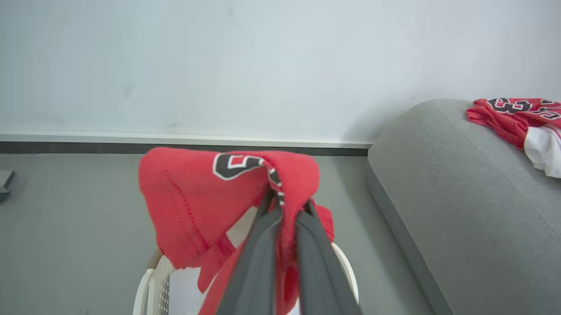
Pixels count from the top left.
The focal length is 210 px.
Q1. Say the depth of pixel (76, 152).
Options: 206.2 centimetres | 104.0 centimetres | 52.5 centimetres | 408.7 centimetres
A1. 52.5 centimetres

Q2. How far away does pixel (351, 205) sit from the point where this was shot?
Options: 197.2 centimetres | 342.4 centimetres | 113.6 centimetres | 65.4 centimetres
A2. 65.4 centimetres

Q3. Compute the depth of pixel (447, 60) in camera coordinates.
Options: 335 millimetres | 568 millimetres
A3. 568 millimetres

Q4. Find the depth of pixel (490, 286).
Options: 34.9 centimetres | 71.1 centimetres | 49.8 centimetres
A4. 34.9 centimetres

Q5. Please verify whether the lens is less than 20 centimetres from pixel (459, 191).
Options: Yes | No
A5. No

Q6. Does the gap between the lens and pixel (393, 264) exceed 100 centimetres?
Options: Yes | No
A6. No

